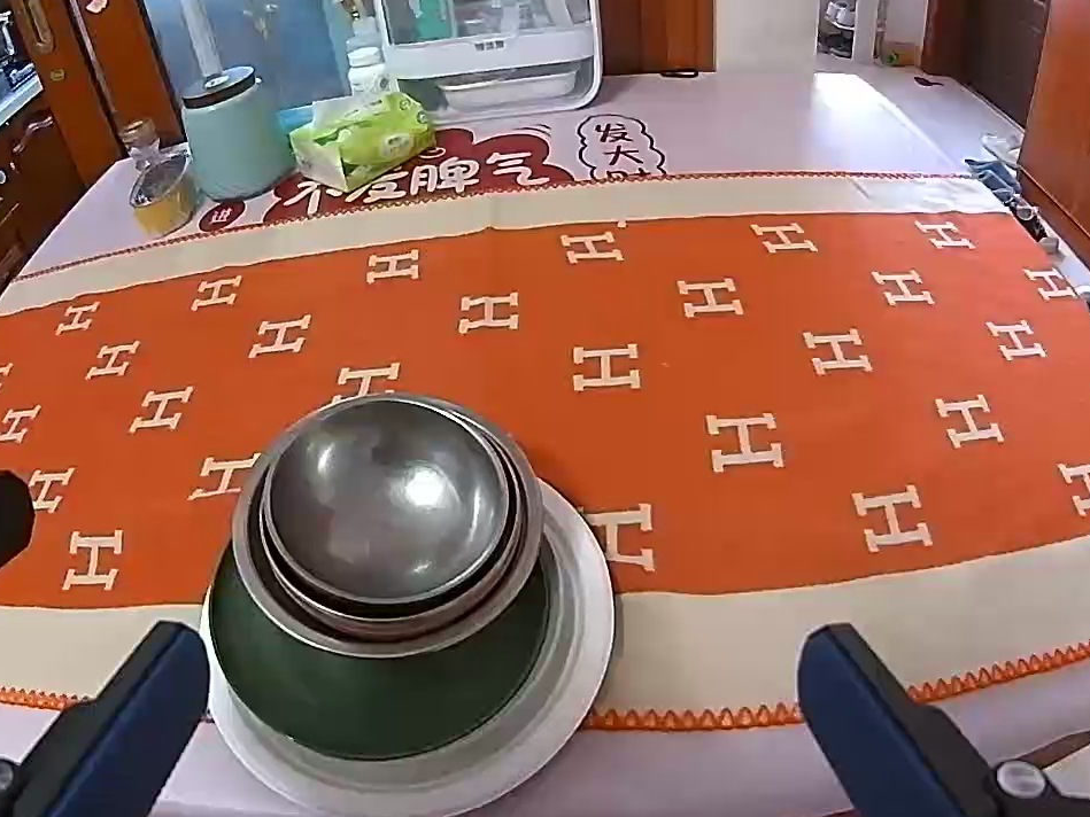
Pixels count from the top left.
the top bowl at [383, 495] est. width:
11 cm
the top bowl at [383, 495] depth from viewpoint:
32 cm
